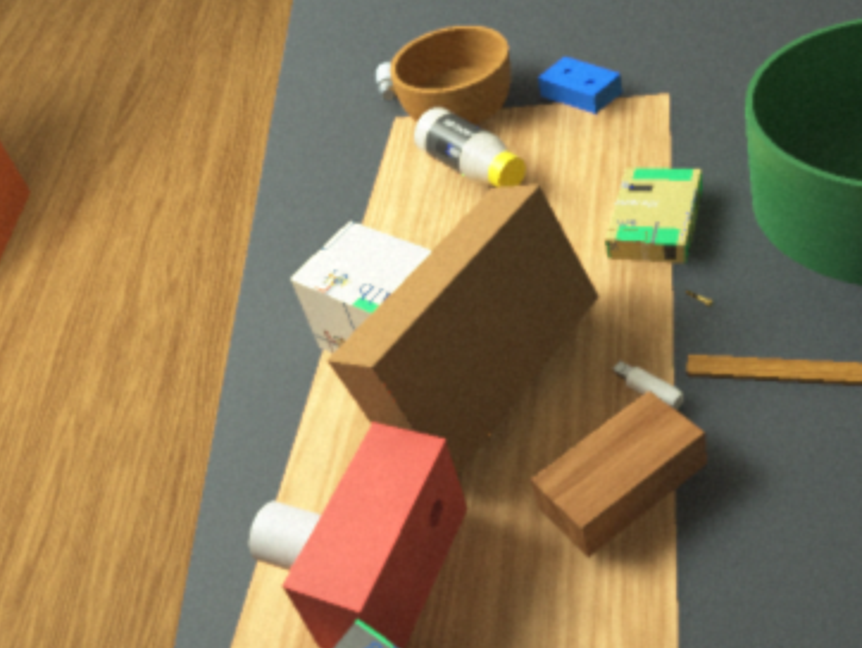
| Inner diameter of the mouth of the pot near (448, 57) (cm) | 10.1 cm |
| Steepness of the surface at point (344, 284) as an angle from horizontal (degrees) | 1 degree |
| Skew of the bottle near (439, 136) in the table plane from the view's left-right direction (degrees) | 51 degrees |
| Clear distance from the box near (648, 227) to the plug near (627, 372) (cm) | 10.6 cm |
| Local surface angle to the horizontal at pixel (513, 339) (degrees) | 69 degrees |
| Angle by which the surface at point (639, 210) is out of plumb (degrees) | 90 degrees |
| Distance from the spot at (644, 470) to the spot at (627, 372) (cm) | 9.5 cm |
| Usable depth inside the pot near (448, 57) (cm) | 4.0 cm |
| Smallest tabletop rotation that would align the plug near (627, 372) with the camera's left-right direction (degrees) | 45 degrees |
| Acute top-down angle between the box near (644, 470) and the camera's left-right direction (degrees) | 35 degrees |
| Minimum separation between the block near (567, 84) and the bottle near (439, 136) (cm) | 9.0 cm |
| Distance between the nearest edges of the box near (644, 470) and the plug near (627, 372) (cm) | 1.1 cm |
